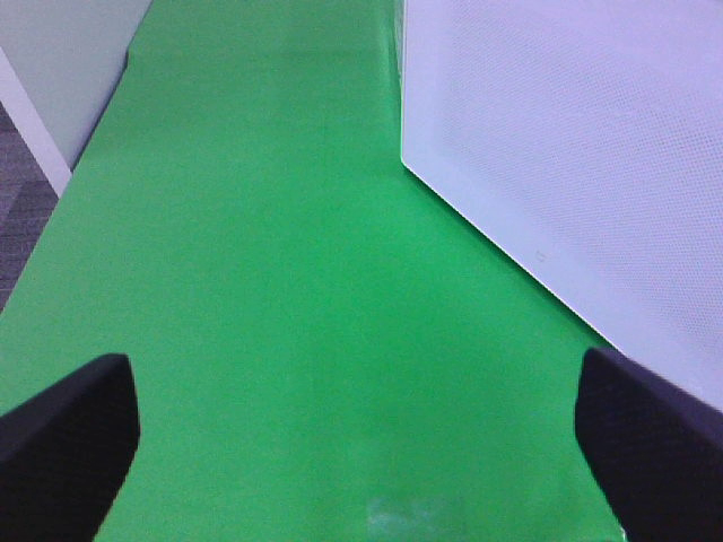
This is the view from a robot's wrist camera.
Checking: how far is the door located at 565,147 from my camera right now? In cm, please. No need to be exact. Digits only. 36
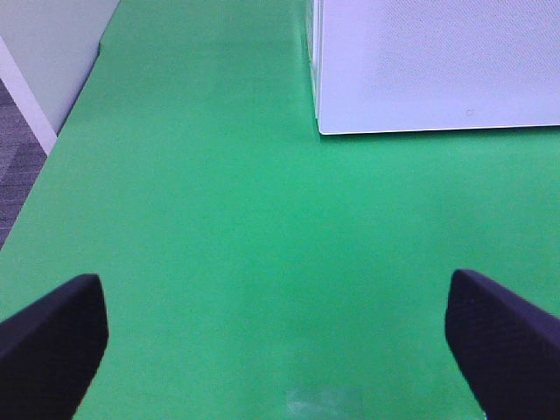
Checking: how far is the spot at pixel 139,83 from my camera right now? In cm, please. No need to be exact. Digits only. 68
